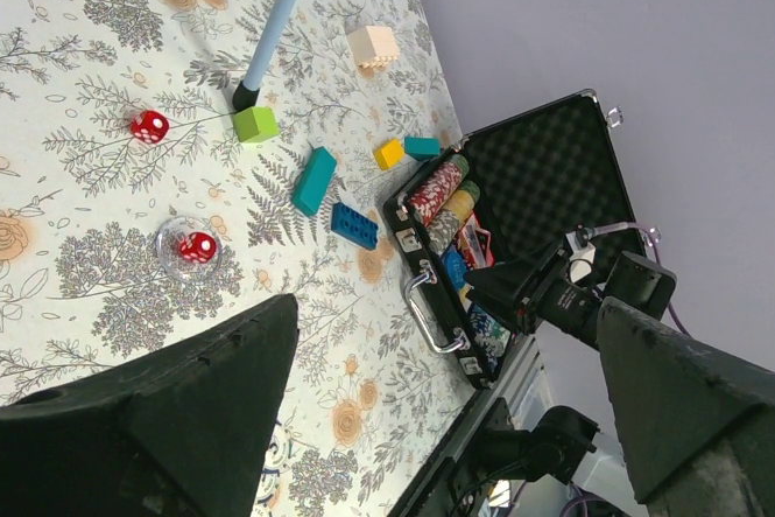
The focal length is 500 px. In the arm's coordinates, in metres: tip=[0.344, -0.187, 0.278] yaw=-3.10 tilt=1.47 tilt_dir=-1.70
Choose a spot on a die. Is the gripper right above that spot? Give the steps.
Die: pixel (198, 247)
Where the gripper would land: (27, 398)
Error right in the picture ≈ 0.058 m
Error up in the picture ≈ 0.113 m
Picture right, in the arm's axes = (cos(yaw), sin(yaw)) = (cos(-3.10), sin(-3.10)) = (-0.999, -0.042)
Picture up, in the arm's axes = (-sin(yaw), cos(yaw)) = (0.042, -0.999)
Move = error right · picture right + error up · picture up = 0.058 · (-0.999, -0.042) + 0.113 · (0.042, -0.999) = (-0.053, -0.115) m
New position = tip + move = (0.344, -0.187) + (-0.053, -0.115) = (0.291, -0.302) m
Distance to move = √((-0.053)² + (-0.115)²) = 0.127 m
Lined up (within 0.02 m)? 0.127 ≥ 0.02, so no
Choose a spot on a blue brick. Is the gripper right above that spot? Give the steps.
Blue brick: pixel (353, 225)
Where the gripper would land: (27, 398)
Error right in the picture ≈ 0.223 m
Error up in the picture ≈ 0.218 m
Picture right, in the arm's axes = (cos(yaw), sin(yaw)) = (cos(-3.10), sin(-3.10)) = (-0.999, -0.042)
Picture up, in the arm's axes = (-sin(yaw), cos(yaw)) = (0.042, -0.999)
Move = error right · picture right + error up · picture up = 0.223 · (-0.999, -0.042) + 0.218 · (0.042, -0.999) = (-0.214, -0.227) m
New position = tip + move = (0.344, -0.187) + (-0.214, -0.227) = (0.130, -0.414) m
Distance to move = √((-0.214)² + (-0.227)²) = 0.312 m
Lined up (within 0.02 m)? 0.312 ≥ 0.02, so no
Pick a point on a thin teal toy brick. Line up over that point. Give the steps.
Thin teal toy brick: pixel (315, 179)
Where the gripper would land: (27, 398)
Error right in the picture ≈ 0.159 m
Error up in the picture ≈ 0.238 m
Picture right, in the arm's axes = (cos(yaw), sin(yaw)) = (cos(-3.10), sin(-3.10)) = (-0.999, -0.042)
Picture up, in the arm's axes = (-sin(yaw), cos(yaw)) = (0.042, -0.999)
Move = error right · picture right + error up · picture up = 0.159 · (-0.999, -0.042) + 0.238 · (0.042, -0.999) = (-0.149, -0.244) m
New position = tip + move = (0.344, -0.187) + (-0.149, -0.244) = (0.195, -0.431) m
Distance to move = √((-0.149)² + (-0.244)²) = 0.286 m
Already lined up (within 0.02 m)? 0.286 ≥ 0.02, so no
